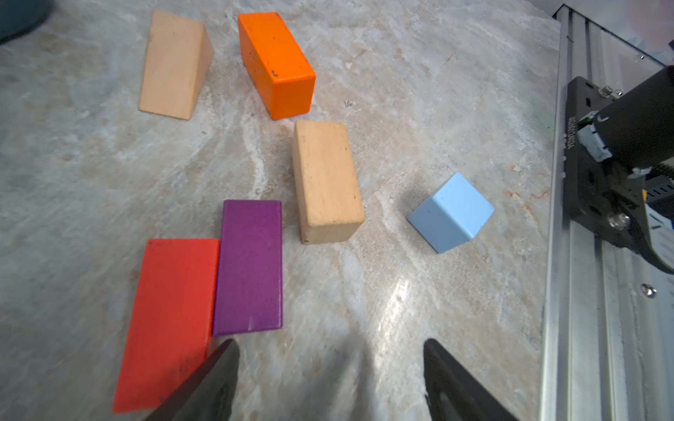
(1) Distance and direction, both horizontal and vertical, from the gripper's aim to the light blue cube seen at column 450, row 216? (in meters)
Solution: 0.065 right, then 0.028 up
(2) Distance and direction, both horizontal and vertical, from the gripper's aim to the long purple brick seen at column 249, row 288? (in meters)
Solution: 0.037 left, then 0.012 up
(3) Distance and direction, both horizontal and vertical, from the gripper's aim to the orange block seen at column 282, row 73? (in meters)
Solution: 0.030 left, then 0.094 up
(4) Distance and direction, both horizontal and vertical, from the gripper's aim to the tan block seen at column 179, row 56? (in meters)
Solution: 0.094 left, then 0.103 up
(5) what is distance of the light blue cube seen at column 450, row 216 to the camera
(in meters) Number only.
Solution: 0.130
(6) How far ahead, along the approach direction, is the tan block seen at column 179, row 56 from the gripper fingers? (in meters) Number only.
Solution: 0.108
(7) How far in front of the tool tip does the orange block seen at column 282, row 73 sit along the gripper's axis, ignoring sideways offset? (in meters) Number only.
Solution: 0.097
